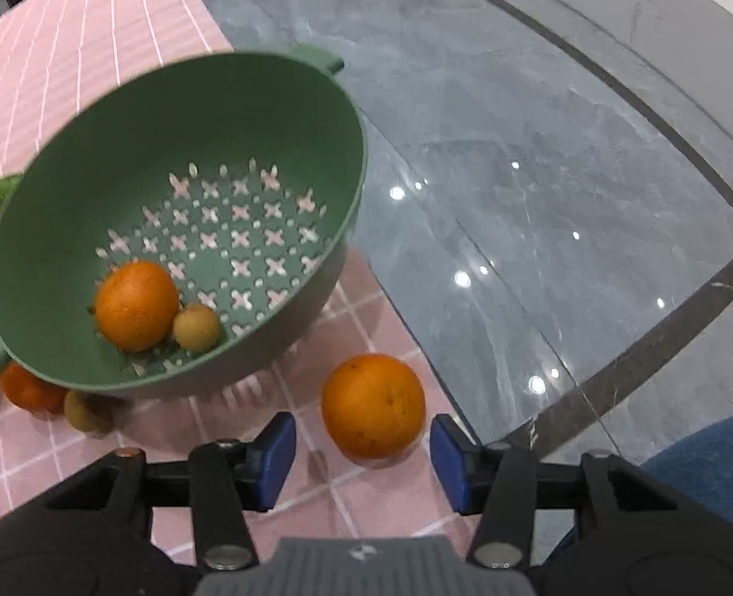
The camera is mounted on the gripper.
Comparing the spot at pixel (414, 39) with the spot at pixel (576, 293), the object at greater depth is the spot at pixel (414, 39).
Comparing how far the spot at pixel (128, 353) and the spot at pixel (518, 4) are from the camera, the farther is the spot at pixel (518, 4).
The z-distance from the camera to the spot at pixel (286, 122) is 0.25m.
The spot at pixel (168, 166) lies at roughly 0.28m from the camera.
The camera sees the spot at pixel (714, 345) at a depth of 0.63m.
